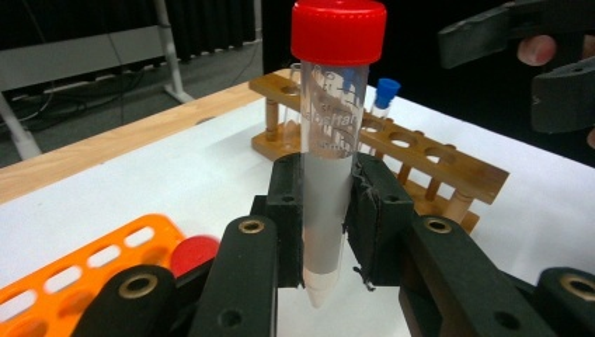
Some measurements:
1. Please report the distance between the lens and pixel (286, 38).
The camera is 1365 millimetres from pixel (286, 38).
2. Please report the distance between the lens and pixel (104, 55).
The camera is 1439 millimetres from pixel (104, 55).
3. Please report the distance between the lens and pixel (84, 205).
The camera is 283 millimetres from pixel (84, 205).
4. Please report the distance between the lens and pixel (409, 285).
The camera is 64 millimetres from pixel (409, 285).
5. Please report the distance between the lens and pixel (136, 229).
The camera is 207 millimetres from pixel (136, 229).
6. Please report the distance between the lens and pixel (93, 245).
The camera is 194 millimetres from pixel (93, 245).
